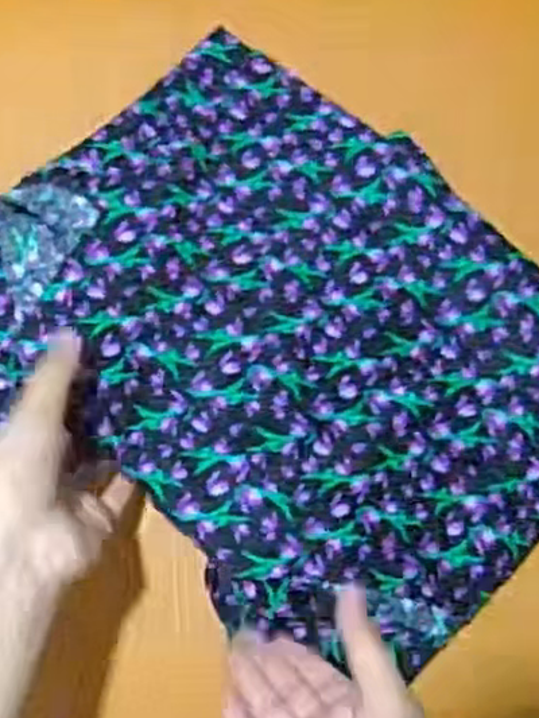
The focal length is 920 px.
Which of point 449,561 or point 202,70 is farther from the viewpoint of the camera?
point 202,70

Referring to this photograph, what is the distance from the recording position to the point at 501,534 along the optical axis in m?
0.473

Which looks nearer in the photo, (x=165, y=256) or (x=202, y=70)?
(x=165, y=256)

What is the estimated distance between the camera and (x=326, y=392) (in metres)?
0.473

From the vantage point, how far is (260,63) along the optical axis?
0.543 meters

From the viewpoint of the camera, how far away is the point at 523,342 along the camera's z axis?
0.489 metres

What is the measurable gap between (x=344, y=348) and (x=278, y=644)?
6.13 inches

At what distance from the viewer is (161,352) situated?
463mm

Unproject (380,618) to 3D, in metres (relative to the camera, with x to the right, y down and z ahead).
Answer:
(0.054, 0.127, 0.448)

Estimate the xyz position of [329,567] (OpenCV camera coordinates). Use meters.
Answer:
(0.029, 0.101, 0.444)

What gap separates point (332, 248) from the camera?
49.9 cm

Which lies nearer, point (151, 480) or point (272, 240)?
point (151, 480)

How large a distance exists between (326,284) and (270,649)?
19.2 centimetres

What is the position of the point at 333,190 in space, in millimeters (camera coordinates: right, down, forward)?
(35, -92, 510)

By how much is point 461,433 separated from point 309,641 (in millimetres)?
132

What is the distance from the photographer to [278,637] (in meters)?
0.468

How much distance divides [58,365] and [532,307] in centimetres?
24.9

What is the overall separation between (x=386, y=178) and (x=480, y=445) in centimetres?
15.3

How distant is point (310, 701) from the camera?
0.435 meters

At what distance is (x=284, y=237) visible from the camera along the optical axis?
19.64 inches
